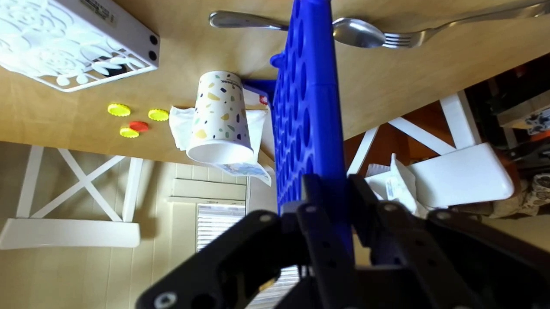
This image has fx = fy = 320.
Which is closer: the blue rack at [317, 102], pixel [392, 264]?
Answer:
The nearer one is pixel [392, 264].
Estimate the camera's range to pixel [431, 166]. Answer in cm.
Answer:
61.5 cm, roughly.
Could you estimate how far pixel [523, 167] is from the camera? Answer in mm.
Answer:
Somewhere near 2302 mm.
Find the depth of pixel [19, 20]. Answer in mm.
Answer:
About 273 mm from the camera.
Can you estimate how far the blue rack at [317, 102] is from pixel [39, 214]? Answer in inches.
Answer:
I get 50.0 in.
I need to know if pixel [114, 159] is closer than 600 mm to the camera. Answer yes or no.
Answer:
No.
